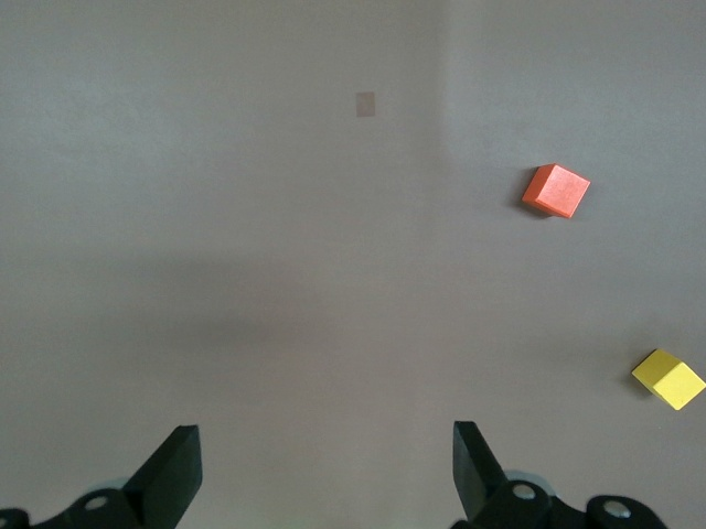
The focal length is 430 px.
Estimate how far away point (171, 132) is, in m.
0.547
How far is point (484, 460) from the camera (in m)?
0.120
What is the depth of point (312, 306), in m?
0.584
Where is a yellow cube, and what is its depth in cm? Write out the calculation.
Pixel: (666, 379)
Edge pixels: (654, 394), (685, 362)
Size in the image = √((685 − 654)² + (394 − 362)²) = 45 px
Real size ≈ 5.5 cm
Distance = focal length × real size / size in the image = 430 × 5.5 / 45 = 52.6 cm
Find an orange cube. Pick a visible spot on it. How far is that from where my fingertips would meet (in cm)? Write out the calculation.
Where the fingertips would meet: pixel (329, 430), depth ≈ 16.4 cm
Orange cube: pixel (554, 191), depth ≈ 50.5 cm
Ahead = object depth − fingertip depth = 50.5 − 16.4 = 34.1 cm
Right of the fingertips ≈ 24.5 cm
Down from the fingertips ≈ -15.5 cm
Distance = √(ahead² + right² + down²) = √(34.1² + 24.5² + (-15.5)²) = 44.8 cm
